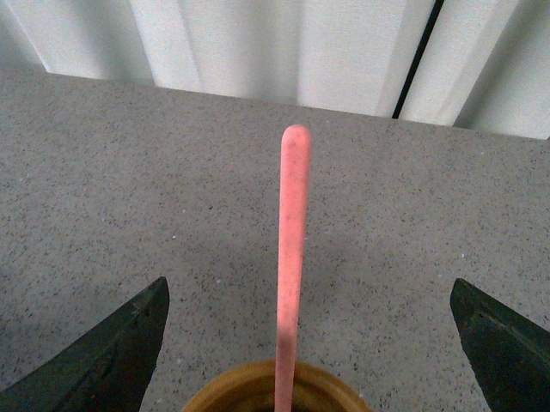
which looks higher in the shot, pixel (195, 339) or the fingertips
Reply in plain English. The fingertips are higher in the shot.
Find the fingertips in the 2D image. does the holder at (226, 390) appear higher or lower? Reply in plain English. In the 2D image, the holder at (226, 390) appears lower than the fingertips.
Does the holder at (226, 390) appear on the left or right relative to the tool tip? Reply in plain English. The lateral correction needed for the holder at (226, 390) is to the left.
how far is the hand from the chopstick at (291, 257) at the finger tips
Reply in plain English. The Euclidean distance from the gripper fingertips to the chopstick at (291, 257) is 15 millimetres.
